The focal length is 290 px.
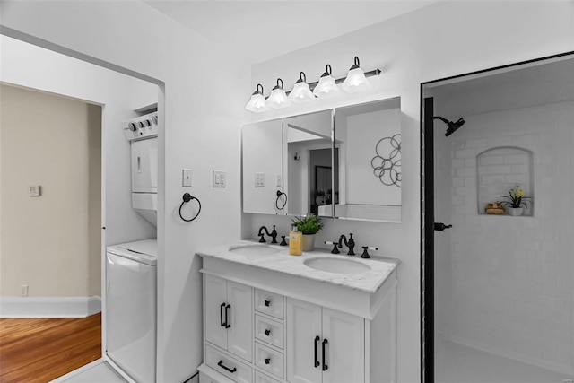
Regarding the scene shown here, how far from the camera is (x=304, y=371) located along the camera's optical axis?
148cm

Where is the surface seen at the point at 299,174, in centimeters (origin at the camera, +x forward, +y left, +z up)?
(208, -9, 12)

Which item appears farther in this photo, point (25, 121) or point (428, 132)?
point (25, 121)

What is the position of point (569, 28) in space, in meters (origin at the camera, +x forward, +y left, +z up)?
(1.31, -1.29, 0.74)

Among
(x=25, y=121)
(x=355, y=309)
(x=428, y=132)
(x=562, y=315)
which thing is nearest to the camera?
(x=355, y=309)

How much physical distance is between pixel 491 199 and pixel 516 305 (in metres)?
0.82

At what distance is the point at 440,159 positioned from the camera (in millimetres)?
2389

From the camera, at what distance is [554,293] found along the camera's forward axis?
2.06 m

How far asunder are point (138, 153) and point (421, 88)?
2.22 m

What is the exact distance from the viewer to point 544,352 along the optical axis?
6.82 ft

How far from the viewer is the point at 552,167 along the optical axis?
2.09m

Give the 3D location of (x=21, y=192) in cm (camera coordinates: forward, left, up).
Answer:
(287, 265, -1)

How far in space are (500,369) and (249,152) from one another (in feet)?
7.94

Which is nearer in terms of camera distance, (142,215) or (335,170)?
(335,170)

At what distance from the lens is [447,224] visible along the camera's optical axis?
7.99 feet

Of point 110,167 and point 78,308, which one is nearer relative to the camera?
point 110,167

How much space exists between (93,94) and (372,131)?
2.19m

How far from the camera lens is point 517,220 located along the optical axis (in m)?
2.19

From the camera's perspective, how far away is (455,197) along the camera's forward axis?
2.43m

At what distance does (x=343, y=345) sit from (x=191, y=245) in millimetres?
1112

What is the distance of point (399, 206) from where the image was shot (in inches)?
66.5

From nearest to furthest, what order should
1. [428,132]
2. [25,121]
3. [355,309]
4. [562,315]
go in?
[355,309]
[428,132]
[562,315]
[25,121]

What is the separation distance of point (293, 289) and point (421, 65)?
1467 millimetres
